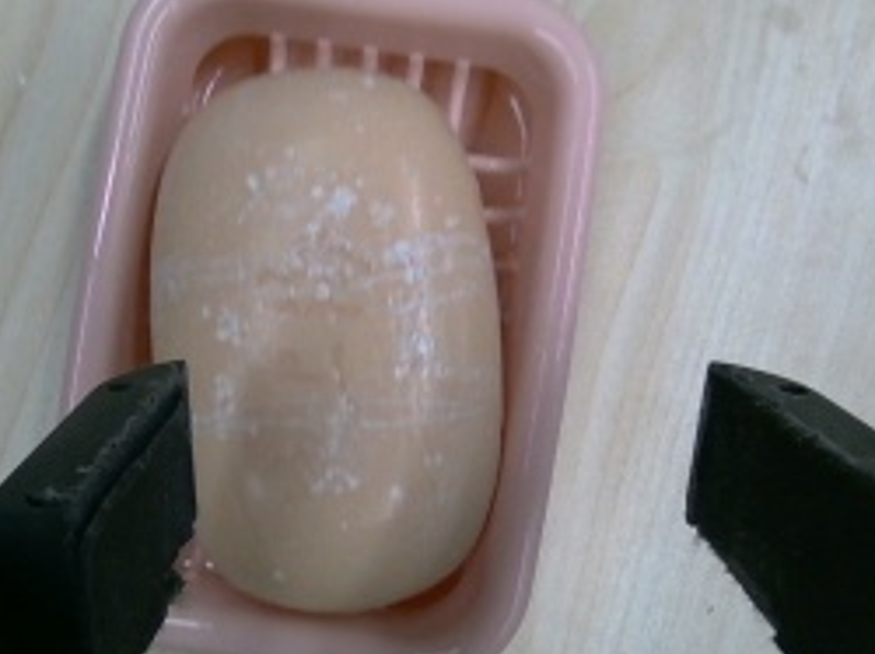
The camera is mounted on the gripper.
Q: The smooth tan soap bar located at (323, 285) — real length?
A: ~8.9 centimetres
Q: Judging by the image, how wide do you think the smooth tan soap bar located at (323, 285) is?
A: ~5.5 centimetres
Q: What's the 3D distance the smooth tan soap bar located at (323, 285) to the soap dish located at (246, 15)?
A: ~5.8 centimetres
Q: Of the smooth tan soap bar located at (323, 285) and the soap dish located at (246, 15), which lies nearer to the camera?
A: the smooth tan soap bar
